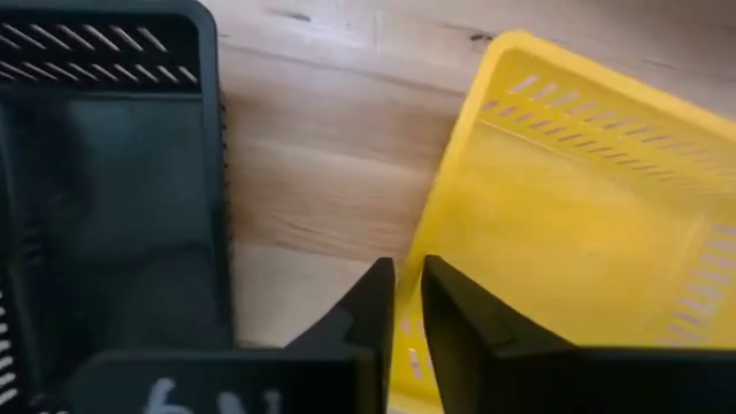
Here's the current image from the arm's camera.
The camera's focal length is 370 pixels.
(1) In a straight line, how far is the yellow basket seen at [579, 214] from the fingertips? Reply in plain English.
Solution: Approximately 93mm.
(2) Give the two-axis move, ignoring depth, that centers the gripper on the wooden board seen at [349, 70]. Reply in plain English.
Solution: Go 19mm left and 55mm up.
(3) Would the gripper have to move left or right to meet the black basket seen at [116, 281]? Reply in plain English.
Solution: Left, I think.
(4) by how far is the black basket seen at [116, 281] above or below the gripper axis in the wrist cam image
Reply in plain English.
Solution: Go 26mm down.
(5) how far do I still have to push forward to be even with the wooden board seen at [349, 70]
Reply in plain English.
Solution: Looks like 63mm.
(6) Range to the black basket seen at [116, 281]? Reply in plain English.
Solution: I'd estimate 153mm.
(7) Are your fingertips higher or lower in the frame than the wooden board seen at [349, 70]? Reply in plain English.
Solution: In the frame, the fingertips appear lower than the wooden board seen at [349, 70].
